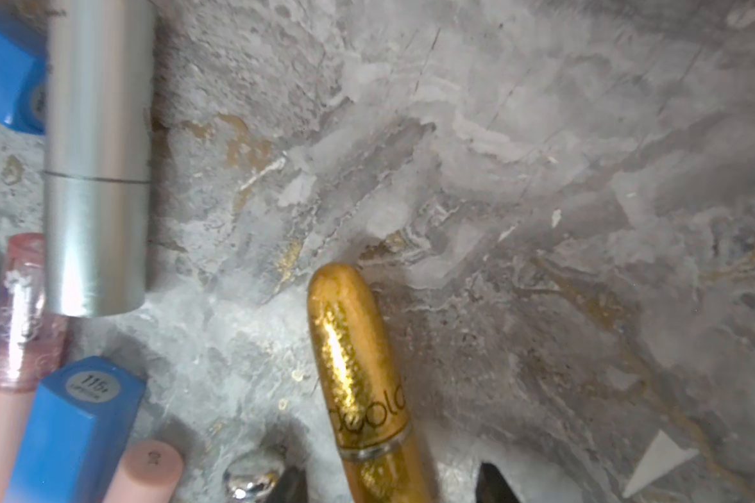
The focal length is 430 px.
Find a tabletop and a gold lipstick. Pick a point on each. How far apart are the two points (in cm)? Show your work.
Tabletop: pixel (670, 134), depth ≈ 9.6 cm
Gold lipstick: pixel (369, 419), depth ≈ 9.6 cm
Difference in the image plane ≈ 9.0 cm
Depth difference = 9.6 − 9.6 = 0.0 cm
Straight-line distance = √(difference in the image plane² + depth difference²) = √(9.0² + 0.0²) = 9.0 cm
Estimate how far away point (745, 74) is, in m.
0.093
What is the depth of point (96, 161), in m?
0.102
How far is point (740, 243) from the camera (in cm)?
9.6
